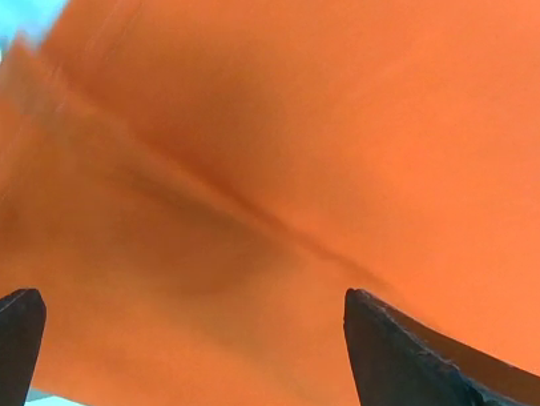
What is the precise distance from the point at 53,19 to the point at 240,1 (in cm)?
5.4

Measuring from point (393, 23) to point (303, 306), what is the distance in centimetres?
10.5

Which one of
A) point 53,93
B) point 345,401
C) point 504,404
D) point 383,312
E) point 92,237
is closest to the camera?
point 504,404

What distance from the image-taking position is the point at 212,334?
0.20 meters

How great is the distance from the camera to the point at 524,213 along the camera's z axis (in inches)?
8.20

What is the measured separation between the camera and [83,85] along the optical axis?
0.494 feet

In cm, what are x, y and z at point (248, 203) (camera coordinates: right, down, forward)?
(-0.8, 0.0, 17.9)

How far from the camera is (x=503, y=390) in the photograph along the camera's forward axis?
80 mm

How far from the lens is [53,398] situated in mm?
192

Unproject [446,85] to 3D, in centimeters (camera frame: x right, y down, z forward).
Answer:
(5.8, -3.9, 17.9)

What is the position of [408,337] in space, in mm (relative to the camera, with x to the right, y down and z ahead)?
(27, 27, 105)

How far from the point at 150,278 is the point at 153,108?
61 millimetres

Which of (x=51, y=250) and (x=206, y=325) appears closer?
(x=51, y=250)

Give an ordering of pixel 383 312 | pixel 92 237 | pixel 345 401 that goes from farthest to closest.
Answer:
1. pixel 345 401
2. pixel 92 237
3. pixel 383 312

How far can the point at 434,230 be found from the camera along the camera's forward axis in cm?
20.2

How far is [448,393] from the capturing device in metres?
0.09

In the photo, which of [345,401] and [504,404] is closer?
[504,404]

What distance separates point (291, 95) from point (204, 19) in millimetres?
36

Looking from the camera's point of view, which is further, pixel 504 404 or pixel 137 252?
pixel 137 252

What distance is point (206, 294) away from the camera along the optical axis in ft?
0.62

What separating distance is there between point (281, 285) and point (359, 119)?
67 mm

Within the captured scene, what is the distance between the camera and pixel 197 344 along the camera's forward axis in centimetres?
19.8

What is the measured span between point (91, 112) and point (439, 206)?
5.05 inches
